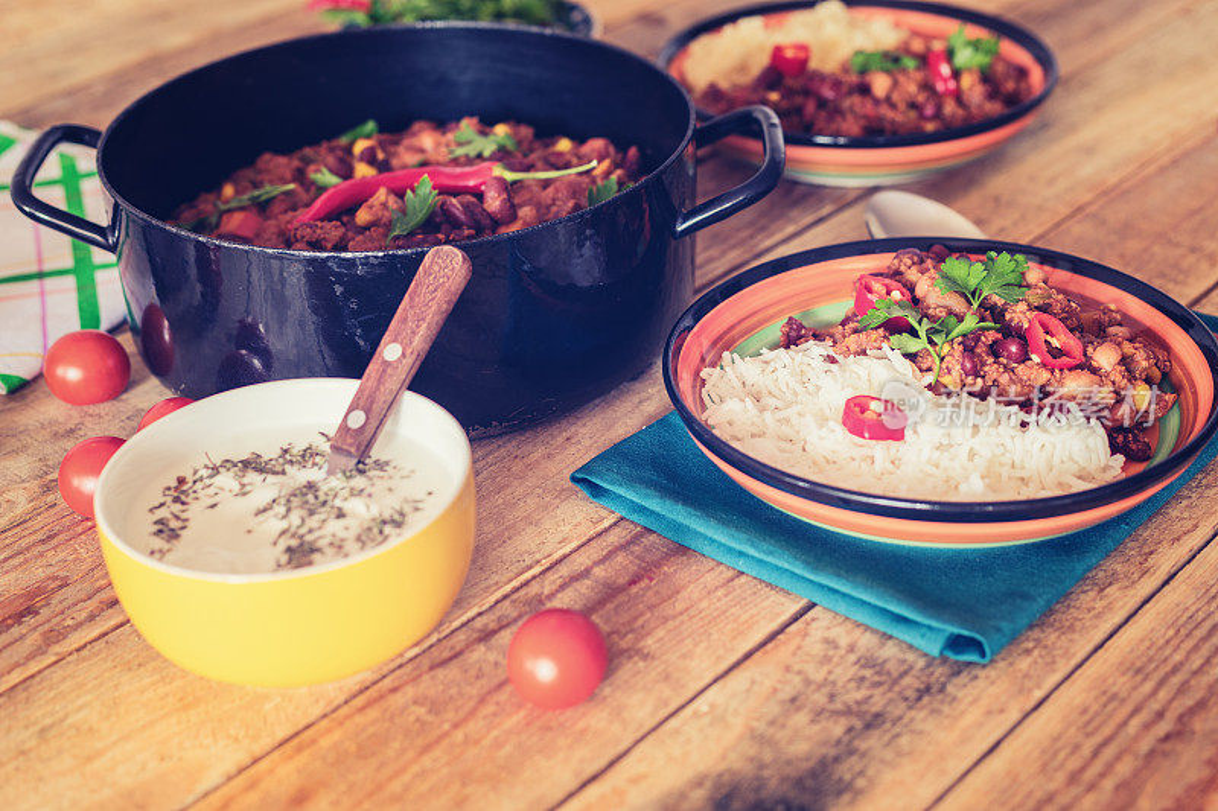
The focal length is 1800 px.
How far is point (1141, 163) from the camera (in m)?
0.988
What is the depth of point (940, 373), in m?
0.704
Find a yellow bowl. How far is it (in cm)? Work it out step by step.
Position in the image: (296, 598)
Edges: (104, 553), (472, 547)
Span in the image = √((472 − 104)² + (553 − 547)²) = 368 px
Physical span ≈ 12.6 cm
Depth = focal length × physical span / span in the image = 1800 × 12.6 / 368 = 61.6 cm
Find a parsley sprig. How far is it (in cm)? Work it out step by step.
Position in the image: (923, 329)
Edges: (859, 318), (997, 327)
Span in the image = √((997 − 859)² + (327 − 318)²) = 138 px
Physical span ≈ 5.5 cm
Depth = focal length × physical span / span in the image = 1800 × 5.5 / 138 = 71.7 cm
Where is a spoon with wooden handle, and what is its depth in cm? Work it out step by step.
Position in the image: (399, 352)
Edges: (332, 473), (457, 248)
Span in the image = √((457 − 332)² + (473 − 248)²) = 257 px
Physical span ≈ 9.5 cm
Depth = focal length × physical span / span in the image = 1800 × 9.5 / 257 = 66.5 cm
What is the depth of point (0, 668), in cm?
66.1
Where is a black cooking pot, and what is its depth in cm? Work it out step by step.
Position in the image: (341, 303)
Edges: (25, 212), (780, 175)
Span in the image = √((780 − 25)² + (212 − 175)²) = 756 px
Physical span ≈ 31.2 cm
Depth = focal length × physical span / span in the image = 1800 × 31.2 / 756 = 74.3 cm
